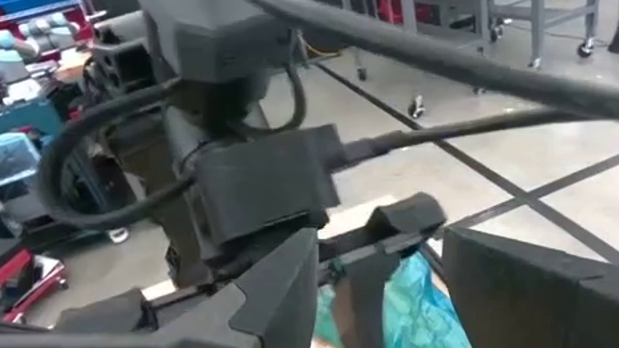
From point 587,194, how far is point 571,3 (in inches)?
102.87

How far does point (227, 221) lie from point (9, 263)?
96.09 inches

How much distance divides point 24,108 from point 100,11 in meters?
2.296

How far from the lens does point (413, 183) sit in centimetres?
238.3

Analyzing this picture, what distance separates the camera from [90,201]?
257.3cm

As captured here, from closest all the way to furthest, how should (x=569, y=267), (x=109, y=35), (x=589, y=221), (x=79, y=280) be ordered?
(x=569, y=267)
(x=109, y=35)
(x=589, y=221)
(x=79, y=280)

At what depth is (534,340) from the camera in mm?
59

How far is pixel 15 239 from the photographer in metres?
2.235

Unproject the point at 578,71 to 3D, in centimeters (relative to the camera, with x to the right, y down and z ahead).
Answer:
(207.9, -79.5, 315.5)

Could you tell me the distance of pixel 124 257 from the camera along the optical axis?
2.417 m

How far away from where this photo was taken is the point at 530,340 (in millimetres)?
60

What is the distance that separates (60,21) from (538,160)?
319.9 centimetres

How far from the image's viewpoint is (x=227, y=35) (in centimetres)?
16.9

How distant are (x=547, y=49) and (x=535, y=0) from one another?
76.0cm

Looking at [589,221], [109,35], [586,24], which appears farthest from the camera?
[586,24]

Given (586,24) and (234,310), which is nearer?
(234,310)

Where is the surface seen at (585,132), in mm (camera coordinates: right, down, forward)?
(1625, -246, 2408)

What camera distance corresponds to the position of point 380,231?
0.222m

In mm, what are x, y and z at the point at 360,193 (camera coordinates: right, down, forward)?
(294, 110, 2435)

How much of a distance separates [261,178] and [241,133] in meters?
0.060

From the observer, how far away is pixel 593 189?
1.963m

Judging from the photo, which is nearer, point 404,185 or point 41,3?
point 404,185

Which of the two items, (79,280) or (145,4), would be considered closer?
(145,4)
